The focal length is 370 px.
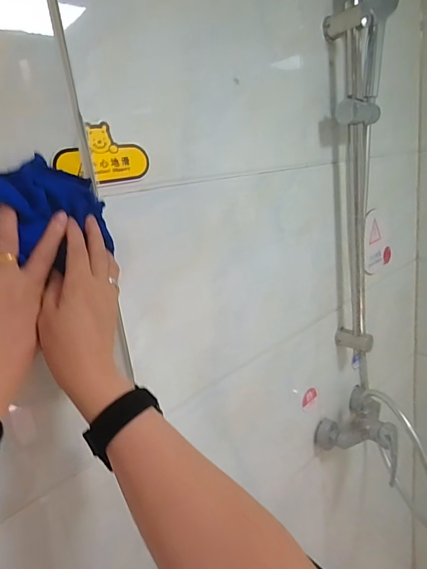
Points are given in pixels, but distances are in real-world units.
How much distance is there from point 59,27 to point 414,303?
1.070 metres

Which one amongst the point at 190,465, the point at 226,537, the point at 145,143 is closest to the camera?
the point at 226,537

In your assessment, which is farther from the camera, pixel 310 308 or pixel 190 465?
pixel 310 308

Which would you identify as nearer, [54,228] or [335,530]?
[54,228]

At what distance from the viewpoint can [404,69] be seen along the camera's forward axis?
0.881 meters

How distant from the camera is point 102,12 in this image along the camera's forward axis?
1.282ft

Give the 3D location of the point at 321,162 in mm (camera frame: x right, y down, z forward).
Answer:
(196, -221, 660)

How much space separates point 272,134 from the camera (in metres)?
0.571

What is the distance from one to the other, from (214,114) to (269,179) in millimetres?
141

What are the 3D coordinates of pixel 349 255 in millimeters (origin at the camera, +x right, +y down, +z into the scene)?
(275, -60, 746)

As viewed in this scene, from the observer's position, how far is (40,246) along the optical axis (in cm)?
34.1

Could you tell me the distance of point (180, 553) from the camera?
10.43 inches

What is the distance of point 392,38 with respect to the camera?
89.0cm

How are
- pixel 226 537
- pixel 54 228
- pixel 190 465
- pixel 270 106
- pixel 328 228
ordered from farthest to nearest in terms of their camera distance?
1. pixel 328 228
2. pixel 270 106
3. pixel 54 228
4. pixel 190 465
5. pixel 226 537

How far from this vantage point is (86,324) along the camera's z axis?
0.318 m

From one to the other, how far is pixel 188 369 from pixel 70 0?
0.438m

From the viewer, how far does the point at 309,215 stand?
666 millimetres

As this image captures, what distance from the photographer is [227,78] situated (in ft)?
1.627

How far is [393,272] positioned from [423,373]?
31.9cm

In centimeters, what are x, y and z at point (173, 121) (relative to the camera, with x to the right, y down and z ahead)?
(-5.1, -20.9, 46.5)

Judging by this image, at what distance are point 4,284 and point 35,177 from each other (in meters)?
0.101

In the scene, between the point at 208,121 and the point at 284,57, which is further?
the point at 284,57

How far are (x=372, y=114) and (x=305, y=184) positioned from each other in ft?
0.587
